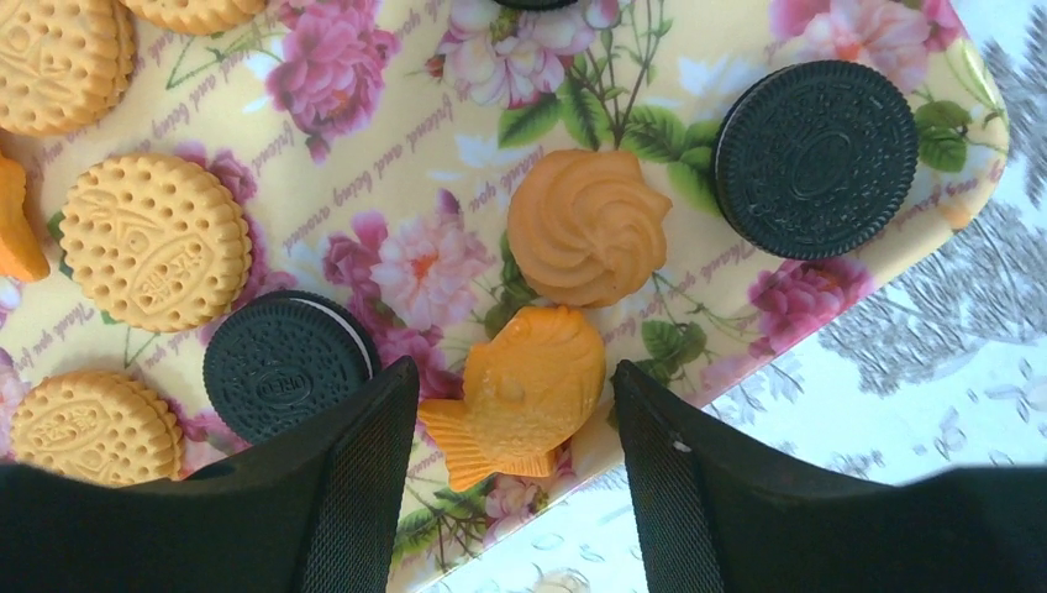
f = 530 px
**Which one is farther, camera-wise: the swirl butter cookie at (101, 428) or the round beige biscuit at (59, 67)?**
That's the swirl butter cookie.

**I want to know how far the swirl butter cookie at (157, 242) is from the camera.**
I'd say 0.142 m.

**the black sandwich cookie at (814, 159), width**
0.045 m wide.

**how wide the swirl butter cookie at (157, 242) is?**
Roughly 0.050 m.

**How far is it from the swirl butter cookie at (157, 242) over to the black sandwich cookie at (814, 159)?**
Estimated: 0.169 m.

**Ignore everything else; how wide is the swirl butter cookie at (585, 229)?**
Roughly 0.039 m.

